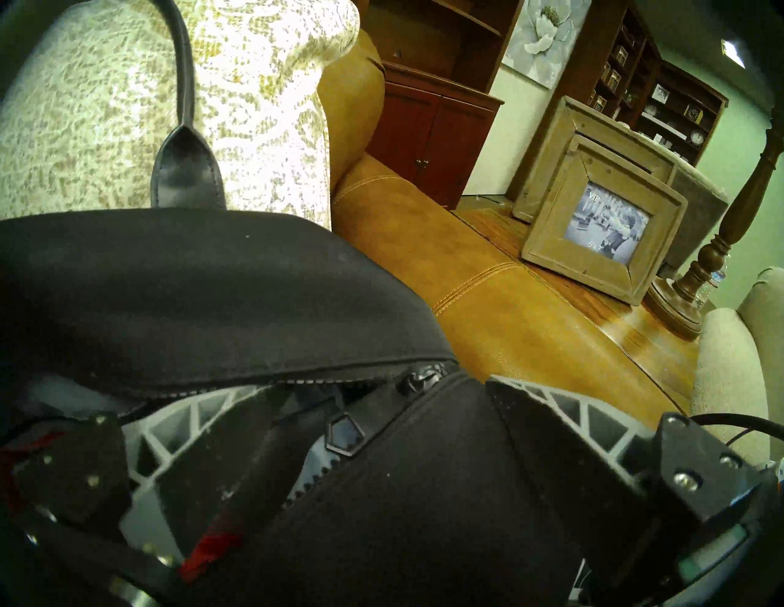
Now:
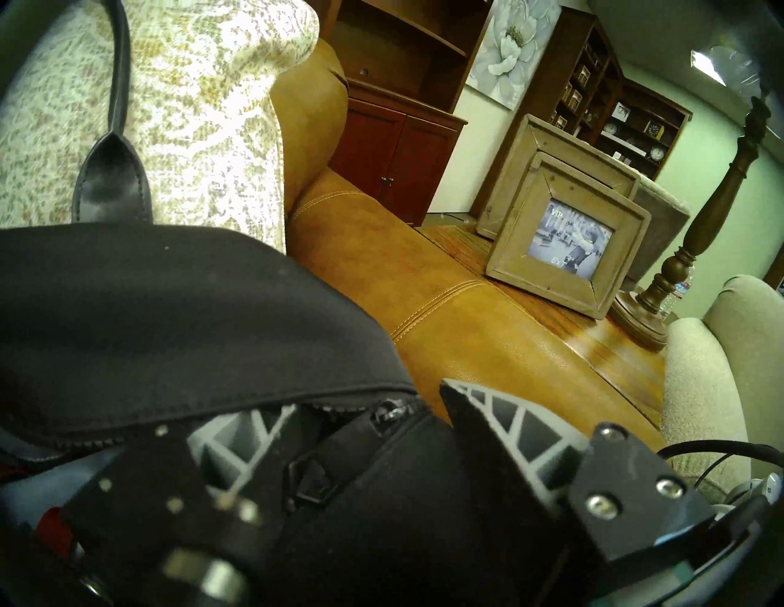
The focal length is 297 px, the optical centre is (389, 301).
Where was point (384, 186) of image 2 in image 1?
[418, 169]
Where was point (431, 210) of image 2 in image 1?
[467, 192]
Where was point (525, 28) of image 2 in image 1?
[559, 7]
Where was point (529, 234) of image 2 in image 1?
[566, 217]
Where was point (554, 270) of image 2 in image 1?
[590, 254]
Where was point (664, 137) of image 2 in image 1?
[703, 122]
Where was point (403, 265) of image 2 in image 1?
[439, 247]
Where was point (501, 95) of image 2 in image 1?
[538, 74]
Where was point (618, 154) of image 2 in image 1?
[659, 137]
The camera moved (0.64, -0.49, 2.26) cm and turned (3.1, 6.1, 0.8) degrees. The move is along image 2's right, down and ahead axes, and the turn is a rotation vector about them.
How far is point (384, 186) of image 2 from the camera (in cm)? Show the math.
Match in image 1: (418, 169)
Lens distortion: small
Corrected for the turn = (418, 169) rotated by (-3.1, -6.1, -0.8) degrees = (384, 188)
Disparity in y = 188 − 186 = 2 px, too small to triangulate
Estimated depth ≈ 157.3 cm
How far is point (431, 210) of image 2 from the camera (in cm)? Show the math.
Match in image 1: (467, 192)
Lens distortion: small
Corrected for the turn = (467, 192) rotated by (-3.1, -6.1, -0.8) degrees = (432, 211)
Disparity in x = 432 − 431 = 1 px, too small to triangulate
Estimated depth ≈ 268.8 cm
